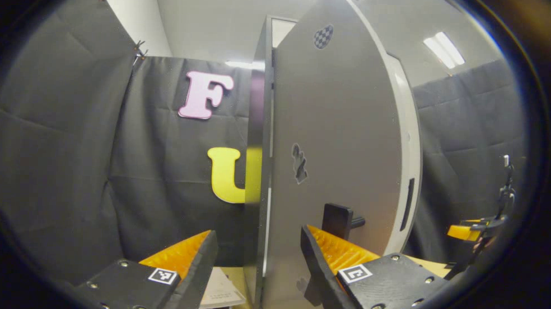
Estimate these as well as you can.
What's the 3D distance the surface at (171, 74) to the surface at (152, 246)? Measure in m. 1.073 m
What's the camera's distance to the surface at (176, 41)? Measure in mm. That's 1793 mm.
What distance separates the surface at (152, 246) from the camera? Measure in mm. The camera is 589 mm from the surface at (152, 246).
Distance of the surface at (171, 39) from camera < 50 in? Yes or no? No
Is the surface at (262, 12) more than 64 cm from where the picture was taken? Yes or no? Yes
